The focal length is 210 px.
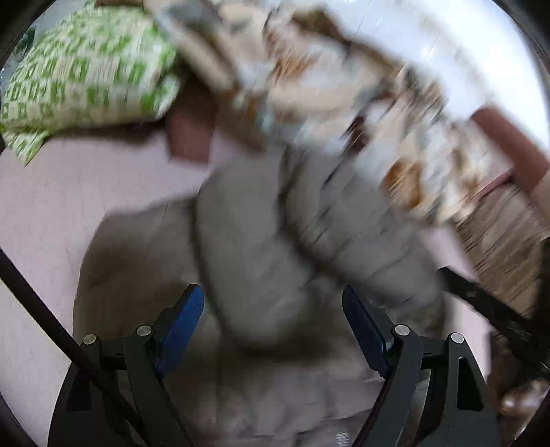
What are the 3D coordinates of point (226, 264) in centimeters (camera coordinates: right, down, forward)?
(-3.2, 2.4, 14.0)

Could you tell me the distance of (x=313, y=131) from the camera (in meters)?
0.30

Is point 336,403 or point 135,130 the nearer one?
point 336,403

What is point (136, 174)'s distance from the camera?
26.9 cm

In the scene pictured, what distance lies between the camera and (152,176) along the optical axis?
28.5 centimetres

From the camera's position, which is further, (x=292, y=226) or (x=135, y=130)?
(x=135, y=130)

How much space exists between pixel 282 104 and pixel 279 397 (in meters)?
0.33

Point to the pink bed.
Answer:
(52,206)

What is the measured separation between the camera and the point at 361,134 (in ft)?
1.05

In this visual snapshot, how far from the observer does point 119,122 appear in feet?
0.74

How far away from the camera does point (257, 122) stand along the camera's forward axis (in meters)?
0.27

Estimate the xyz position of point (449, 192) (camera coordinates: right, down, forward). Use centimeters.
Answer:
(47.1, -9.9, 41.8)

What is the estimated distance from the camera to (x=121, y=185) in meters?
0.25

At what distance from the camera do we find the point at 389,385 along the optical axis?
43 millimetres

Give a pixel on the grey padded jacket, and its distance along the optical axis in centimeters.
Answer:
(261, 261), 14.9 centimeters

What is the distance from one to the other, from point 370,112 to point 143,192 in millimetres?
393

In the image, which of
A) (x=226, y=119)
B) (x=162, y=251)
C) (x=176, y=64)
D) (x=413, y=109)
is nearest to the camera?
(x=162, y=251)

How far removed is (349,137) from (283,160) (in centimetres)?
18.5

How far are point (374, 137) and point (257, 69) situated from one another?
9.15 inches
